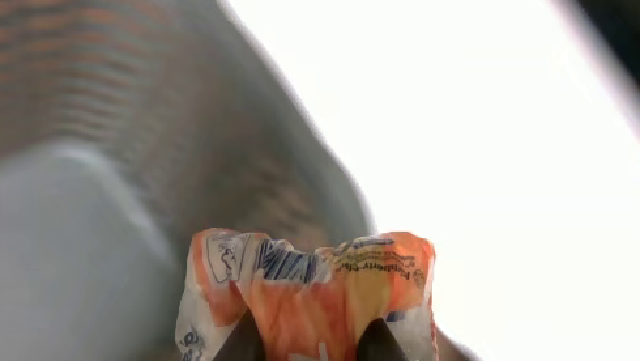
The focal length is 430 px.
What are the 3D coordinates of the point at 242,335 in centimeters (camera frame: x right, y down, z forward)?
(-1.4, 2.9, 7.8)

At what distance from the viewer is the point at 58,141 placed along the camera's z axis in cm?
41.0

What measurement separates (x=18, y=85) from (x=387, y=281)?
0.335 metres

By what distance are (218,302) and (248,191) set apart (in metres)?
0.262

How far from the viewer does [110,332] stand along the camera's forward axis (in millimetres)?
390

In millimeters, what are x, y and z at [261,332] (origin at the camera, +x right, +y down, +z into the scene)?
(-11, 28, 77)

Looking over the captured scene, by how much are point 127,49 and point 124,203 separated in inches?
7.04

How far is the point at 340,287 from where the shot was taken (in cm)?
7.8

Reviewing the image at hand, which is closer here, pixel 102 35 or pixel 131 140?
pixel 102 35

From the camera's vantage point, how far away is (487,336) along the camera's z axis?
56.3 cm

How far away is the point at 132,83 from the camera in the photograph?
0.359 meters

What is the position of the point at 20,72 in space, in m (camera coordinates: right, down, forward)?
(-0.215, -0.077, 0.292)

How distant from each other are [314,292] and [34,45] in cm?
30.0

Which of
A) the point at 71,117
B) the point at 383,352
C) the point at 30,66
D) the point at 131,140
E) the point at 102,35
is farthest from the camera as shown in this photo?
the point at 131,140

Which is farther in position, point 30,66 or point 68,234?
point 68,234

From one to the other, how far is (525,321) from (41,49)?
0.571m

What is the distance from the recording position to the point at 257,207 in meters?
0.353

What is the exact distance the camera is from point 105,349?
1.256ft

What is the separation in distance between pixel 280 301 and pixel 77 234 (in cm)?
40.2

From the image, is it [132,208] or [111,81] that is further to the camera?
[132,208]

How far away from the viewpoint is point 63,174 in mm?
417

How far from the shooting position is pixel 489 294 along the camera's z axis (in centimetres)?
52.1

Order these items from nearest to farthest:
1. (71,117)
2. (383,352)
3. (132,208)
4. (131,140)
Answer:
(383,352), (71,117), (131,140), (132,208)
